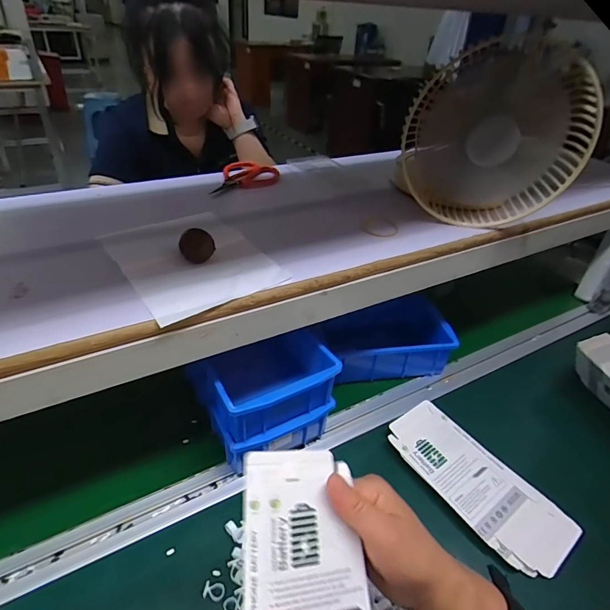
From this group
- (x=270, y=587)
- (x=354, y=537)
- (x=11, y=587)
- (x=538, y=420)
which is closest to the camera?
(x=270, y=587)

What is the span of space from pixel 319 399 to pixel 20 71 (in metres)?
2.420

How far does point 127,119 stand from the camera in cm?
86.4

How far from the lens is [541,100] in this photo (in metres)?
0.449

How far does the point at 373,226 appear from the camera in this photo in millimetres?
477

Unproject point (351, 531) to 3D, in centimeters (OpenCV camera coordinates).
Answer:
(3.3, 16.1, 29.6)

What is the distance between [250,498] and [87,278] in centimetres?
23.7

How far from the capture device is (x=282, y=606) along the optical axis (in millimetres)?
264

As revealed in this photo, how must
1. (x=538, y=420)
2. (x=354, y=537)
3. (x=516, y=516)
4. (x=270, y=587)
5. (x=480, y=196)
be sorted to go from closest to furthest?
(x=270, y=587) → (x=354, y=537) → (x=516, y=516) → (x=480, y=196) → (x=538, y=420)

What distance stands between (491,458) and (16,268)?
0.540 m

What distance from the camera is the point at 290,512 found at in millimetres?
284

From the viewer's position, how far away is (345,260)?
0.491 m

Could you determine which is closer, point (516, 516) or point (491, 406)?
point (516, 516)

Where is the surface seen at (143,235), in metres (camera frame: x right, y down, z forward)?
(-0.173, -0.075, 0.437)

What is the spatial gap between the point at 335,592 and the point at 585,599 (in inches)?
14.78

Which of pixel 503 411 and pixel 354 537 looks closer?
pixel 354 537

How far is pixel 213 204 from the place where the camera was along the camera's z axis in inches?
20.71

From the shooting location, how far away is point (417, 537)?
11.84 inches

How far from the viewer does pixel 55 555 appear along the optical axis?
39.6 centimetres

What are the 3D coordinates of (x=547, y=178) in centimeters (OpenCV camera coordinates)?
(28.0, -14.7, 47.9)

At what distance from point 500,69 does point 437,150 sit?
10.1cm

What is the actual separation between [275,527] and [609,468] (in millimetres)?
521

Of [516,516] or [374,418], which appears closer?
[516,516]
